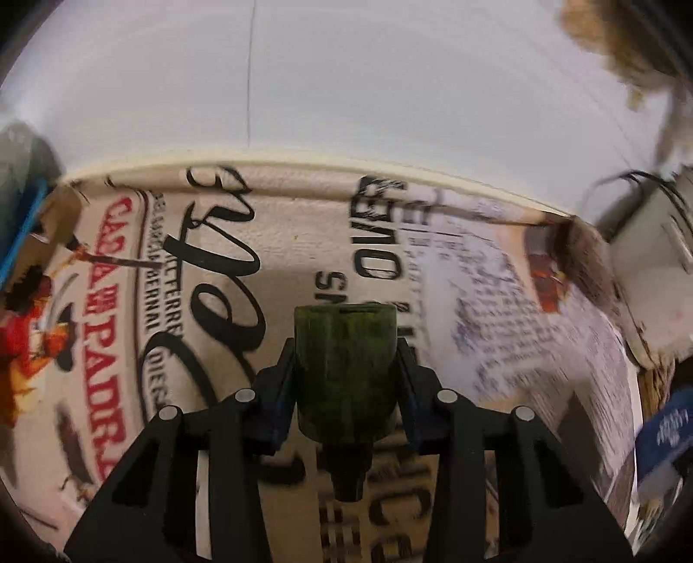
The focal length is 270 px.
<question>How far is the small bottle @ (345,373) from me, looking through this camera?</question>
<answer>Roughly 3.5 in</answer>
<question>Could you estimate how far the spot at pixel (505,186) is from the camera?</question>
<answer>Roughly 9.0 in</answer>
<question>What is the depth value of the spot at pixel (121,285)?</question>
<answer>Roughly 5.8 in</answer>
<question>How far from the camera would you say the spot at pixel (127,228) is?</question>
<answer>Roughly 6.7 in</answer>
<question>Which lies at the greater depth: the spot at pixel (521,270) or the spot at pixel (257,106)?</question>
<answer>The spot at pixel (521,270)</answer>
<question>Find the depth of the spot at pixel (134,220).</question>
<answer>Roughly 6.9 in</answer>
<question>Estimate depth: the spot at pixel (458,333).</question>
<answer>Roughly 7.2 in</answer>
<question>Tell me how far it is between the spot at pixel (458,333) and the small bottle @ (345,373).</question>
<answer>Roughly 4.9 in</answer>
